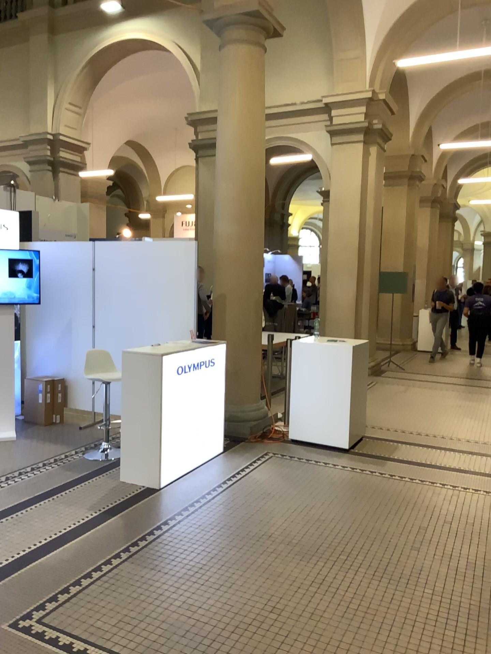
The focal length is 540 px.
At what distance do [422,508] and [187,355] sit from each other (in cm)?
207

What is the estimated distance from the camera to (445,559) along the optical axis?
3084 mm

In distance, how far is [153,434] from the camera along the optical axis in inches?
160

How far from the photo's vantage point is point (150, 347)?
13.8 feet

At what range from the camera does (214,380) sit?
4.79m

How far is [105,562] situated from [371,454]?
2.65 m

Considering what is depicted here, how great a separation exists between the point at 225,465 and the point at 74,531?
151 centimetres

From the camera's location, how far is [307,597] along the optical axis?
2695mm

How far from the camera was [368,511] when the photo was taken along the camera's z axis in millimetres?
3719

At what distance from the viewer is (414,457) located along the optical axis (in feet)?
15.5

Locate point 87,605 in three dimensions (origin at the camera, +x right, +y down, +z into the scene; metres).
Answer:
(-0.75, 1.32, 2.57)

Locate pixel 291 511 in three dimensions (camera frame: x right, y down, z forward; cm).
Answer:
(30, 126, 368)

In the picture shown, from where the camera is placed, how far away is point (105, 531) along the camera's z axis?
3.33 metres

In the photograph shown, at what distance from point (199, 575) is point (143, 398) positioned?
1.55 meters

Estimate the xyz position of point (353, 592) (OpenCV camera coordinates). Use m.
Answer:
(0.54, 1.35, 2.75)

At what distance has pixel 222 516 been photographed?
3.58 m
